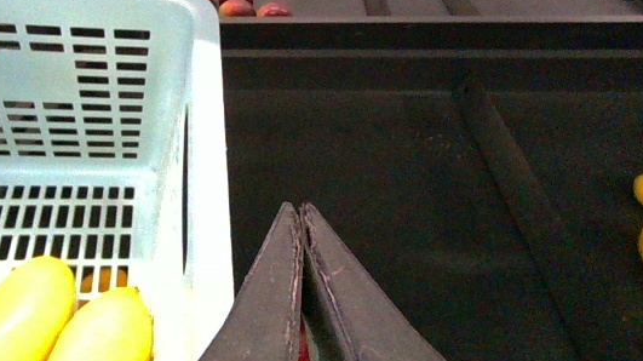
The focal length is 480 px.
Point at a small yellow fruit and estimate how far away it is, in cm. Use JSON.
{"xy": [101, 356], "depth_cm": 29.0}
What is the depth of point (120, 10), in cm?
32.4
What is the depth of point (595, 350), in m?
0.475
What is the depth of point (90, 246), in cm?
39.4
